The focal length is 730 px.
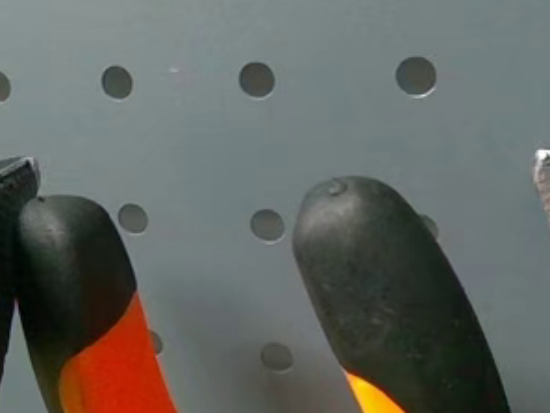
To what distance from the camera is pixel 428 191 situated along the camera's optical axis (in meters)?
0.123

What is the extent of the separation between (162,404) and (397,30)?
0.218ft

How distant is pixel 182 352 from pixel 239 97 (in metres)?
0.052

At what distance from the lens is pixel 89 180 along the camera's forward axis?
137 millimetres

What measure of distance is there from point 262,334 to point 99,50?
0.060 metres

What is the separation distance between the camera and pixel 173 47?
0.408 ft

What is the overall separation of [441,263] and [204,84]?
0.058 metres

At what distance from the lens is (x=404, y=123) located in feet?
0.396

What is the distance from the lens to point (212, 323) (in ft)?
0.460

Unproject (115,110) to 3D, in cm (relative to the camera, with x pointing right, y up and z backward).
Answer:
(-2.9, 1.8, -13.1)

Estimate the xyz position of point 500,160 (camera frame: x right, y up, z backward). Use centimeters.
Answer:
(3.6, 0.8, -11.9)

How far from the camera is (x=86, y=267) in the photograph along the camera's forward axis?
0.270 ft

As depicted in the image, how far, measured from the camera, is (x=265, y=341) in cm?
14.0

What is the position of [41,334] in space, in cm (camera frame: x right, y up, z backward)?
(-2.8, -1.5, -8.6)

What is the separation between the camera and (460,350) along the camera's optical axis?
0.084m

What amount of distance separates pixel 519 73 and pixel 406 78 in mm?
17

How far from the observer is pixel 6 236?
86 mm

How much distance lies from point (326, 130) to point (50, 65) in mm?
51
